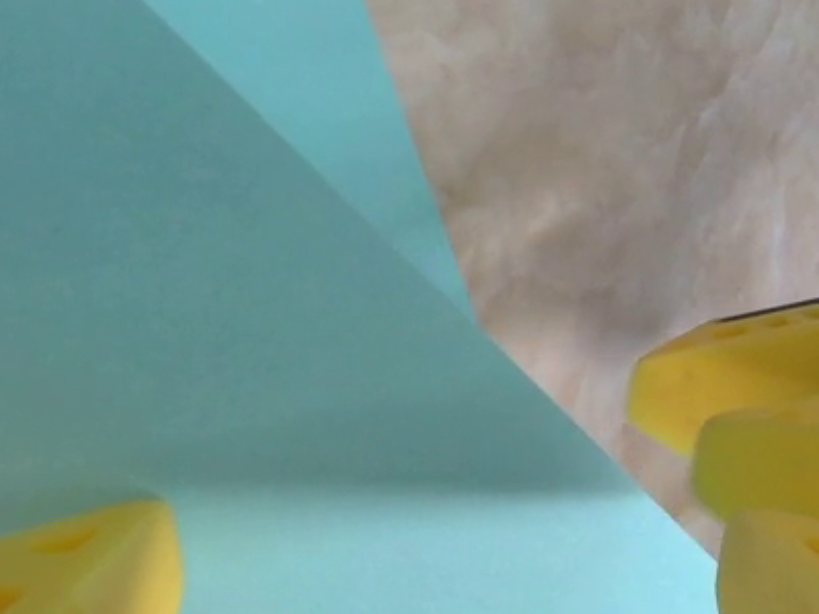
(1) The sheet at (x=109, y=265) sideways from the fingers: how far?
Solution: Left: 3.4cm.
